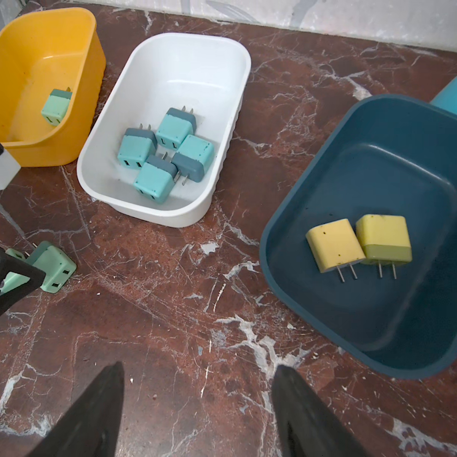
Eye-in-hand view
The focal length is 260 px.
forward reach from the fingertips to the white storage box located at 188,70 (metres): 0.38
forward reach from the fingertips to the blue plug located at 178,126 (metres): 0.30
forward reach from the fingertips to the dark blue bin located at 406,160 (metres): 0.25
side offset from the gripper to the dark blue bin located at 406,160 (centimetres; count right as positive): +25
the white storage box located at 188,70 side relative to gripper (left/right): left
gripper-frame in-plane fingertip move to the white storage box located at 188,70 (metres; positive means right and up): -0.02, +0.12
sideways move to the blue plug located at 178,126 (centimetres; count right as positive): -3
